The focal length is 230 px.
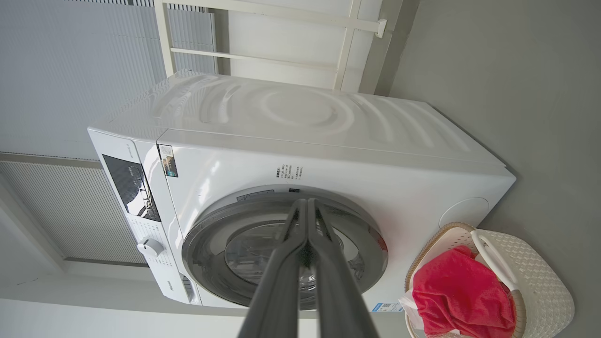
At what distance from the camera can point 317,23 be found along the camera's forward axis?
114.9 centimetres

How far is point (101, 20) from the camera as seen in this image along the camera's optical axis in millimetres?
1099

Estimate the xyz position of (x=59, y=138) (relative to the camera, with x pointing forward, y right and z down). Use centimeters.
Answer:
(143.1, -154.2, -32.3)

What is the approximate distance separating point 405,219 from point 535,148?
11.58 inches

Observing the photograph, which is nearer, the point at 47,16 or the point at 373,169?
the point at 373,169

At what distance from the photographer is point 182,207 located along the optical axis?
1.618ft

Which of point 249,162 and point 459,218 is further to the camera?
point 459,218

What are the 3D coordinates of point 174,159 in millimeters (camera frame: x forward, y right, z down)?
(421, -226, -52)

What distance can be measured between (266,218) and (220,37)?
117.1 centimetres

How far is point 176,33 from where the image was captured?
1165 millimetres

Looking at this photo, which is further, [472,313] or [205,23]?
[205,23]

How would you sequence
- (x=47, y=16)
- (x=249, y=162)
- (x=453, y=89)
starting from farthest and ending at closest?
(x=47, y=16) > (x=453, y=89) > (x=249, y=162)

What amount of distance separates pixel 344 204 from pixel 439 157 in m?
0.220

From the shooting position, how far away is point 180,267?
2.090 ft

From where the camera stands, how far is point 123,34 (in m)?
1.142

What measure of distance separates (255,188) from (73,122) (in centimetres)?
166.4

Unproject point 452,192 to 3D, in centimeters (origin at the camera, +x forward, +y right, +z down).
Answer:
(47.1, 32.1, 0.8)

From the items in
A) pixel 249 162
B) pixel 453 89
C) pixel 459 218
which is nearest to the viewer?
pixel 249 162

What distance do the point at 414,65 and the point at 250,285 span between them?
1.027 meters

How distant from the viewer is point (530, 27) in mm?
455

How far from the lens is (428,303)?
0.470 metres

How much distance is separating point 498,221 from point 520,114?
242 mm

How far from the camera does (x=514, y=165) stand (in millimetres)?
485
